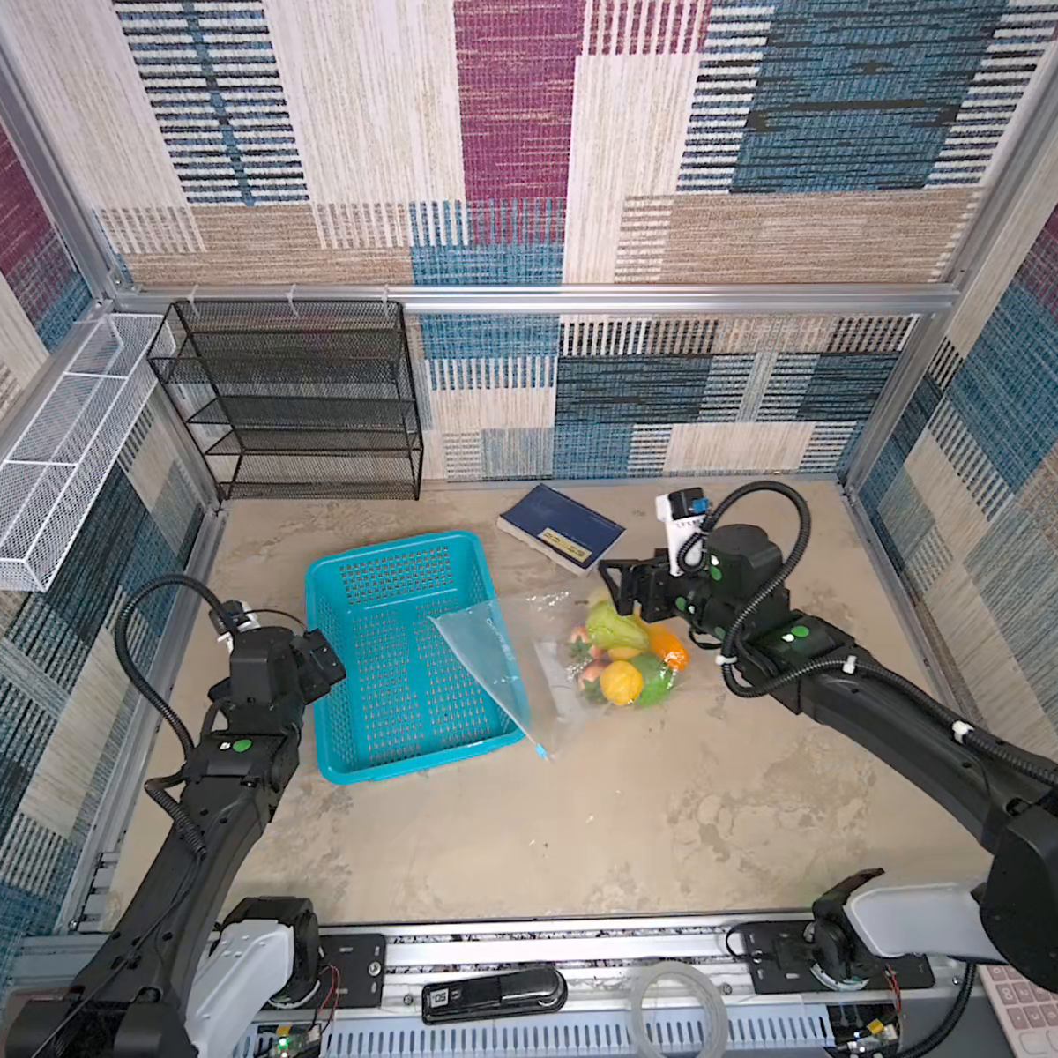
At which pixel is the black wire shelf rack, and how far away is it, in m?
(282, 400), 1.118 m
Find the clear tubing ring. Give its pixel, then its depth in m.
(639, 1039), 0.710 m
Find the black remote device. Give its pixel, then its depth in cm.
(542, 988), 68.8 cm
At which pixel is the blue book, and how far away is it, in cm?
(561, 528), 114.4 cm
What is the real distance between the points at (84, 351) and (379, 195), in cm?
42.9
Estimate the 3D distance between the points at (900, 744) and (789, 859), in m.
0.389
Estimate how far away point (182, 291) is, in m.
0.940
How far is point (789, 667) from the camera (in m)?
0.585
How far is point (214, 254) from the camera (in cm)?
91.5
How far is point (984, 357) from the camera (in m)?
0.915
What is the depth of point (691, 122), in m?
0.799
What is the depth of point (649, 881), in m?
0.808
